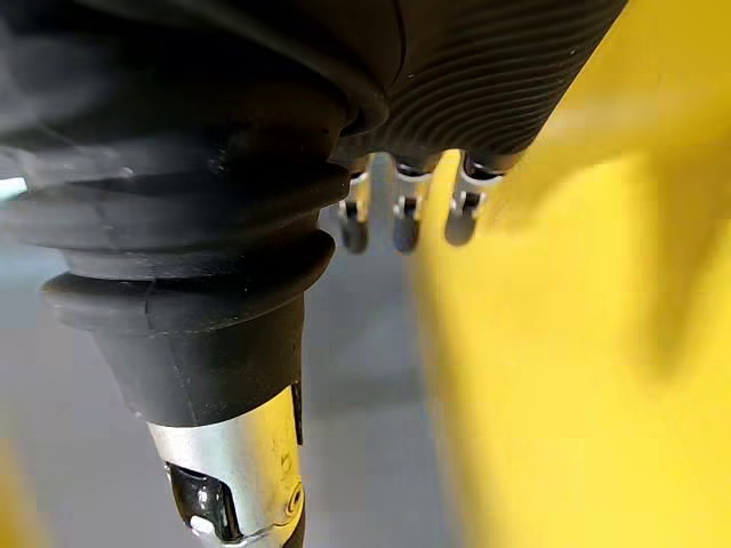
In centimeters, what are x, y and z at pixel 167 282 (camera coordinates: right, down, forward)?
(-3.3, -0.1, 6.1)

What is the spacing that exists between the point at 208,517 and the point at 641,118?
9.89 inches

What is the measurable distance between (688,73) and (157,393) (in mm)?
241

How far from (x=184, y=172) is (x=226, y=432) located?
0.181 feet

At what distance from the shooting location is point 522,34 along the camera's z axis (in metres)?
0.069

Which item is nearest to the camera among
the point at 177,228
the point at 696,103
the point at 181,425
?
the point at 177,228

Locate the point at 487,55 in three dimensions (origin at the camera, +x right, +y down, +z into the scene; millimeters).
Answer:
(28, -50, 73)

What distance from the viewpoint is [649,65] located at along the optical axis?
0.557 ft

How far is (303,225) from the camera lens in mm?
73

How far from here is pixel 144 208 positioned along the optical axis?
0.053 meters

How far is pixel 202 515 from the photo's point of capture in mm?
83

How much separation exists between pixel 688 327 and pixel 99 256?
0.797 feet

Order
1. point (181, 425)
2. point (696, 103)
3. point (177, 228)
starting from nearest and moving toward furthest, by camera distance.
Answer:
1. point (177, 228)
2. point (181, 425)
3. point (696, 103)

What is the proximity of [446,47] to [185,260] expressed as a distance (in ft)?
0.218

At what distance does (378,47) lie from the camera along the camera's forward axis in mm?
62

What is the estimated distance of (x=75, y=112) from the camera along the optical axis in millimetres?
46

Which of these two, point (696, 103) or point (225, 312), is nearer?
point (225, 312)

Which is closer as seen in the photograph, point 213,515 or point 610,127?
point 213,515

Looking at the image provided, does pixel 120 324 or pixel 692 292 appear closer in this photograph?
pixel 120 324

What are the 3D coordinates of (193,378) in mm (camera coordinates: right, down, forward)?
(-33, 18, 70)

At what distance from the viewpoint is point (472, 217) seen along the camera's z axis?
168 millimetres

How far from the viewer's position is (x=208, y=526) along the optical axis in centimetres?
8.5

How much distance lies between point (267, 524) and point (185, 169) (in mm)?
87
